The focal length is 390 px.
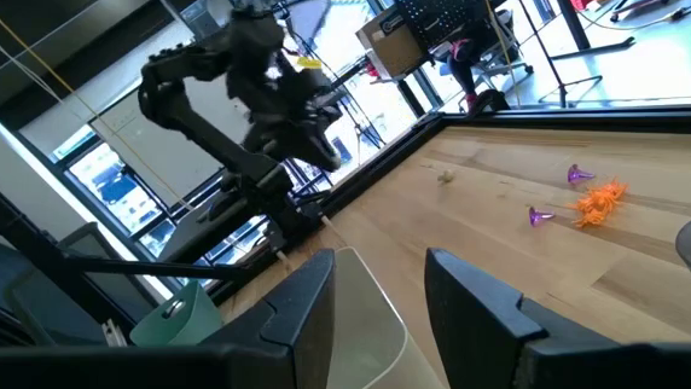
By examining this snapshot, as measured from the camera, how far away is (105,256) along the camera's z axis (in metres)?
0.782

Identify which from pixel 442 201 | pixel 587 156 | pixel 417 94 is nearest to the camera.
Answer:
pixel 587 156

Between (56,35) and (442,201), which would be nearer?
(442,201)

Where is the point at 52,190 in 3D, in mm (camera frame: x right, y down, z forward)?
(-2431, -34, 3234)

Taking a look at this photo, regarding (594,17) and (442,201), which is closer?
(442,201)

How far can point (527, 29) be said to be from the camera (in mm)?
3242

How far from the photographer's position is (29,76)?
330.0 centimetres

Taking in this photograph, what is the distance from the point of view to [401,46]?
2.340 m

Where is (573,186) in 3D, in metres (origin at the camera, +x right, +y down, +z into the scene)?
(0.231, -0.008, 0.393)

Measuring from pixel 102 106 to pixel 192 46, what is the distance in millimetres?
3543

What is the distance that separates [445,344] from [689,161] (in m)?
0.363

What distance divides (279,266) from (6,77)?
388.5cm

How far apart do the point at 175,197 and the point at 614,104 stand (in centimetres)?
358.3

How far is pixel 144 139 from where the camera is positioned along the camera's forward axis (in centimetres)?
337.9

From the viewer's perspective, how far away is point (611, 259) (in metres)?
0.295

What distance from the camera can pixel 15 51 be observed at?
325.0cm

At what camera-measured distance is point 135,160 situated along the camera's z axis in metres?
3.403

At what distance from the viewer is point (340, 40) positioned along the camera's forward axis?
3.516 meters

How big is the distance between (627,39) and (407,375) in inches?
132.01

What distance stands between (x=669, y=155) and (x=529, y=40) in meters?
3.505

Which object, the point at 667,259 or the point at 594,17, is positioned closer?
the point at 667,259

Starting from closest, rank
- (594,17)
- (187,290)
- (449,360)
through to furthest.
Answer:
(449,360) → (187,290) → (594,17)

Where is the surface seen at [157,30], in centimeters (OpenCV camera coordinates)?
(-166.4, -144.9, 346.5)
